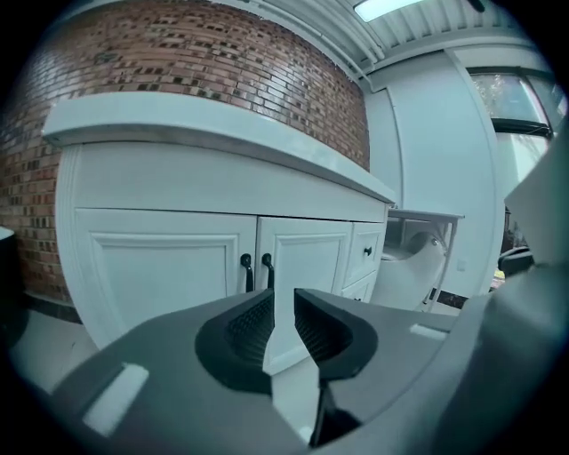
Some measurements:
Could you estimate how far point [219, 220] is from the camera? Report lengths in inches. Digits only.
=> 7.2
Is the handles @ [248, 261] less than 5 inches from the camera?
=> No.
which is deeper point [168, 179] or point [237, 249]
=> point [237, 249]
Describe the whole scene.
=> A white cabinet with a thick pale countertop stands against a brick wall in a room with a ribbed white ceiling and a bright light. A gripper with dark, ridged fingertips reaches in from the bottom of the view. To the right are a plain pale wall, a small table and a window.
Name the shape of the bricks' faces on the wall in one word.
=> Rectangular
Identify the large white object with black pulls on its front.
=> It is a cabinet with doors and drawers.
